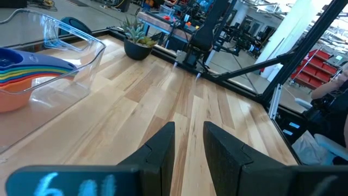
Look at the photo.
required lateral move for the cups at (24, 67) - left
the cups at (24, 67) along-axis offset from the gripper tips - 15.0 centimetres
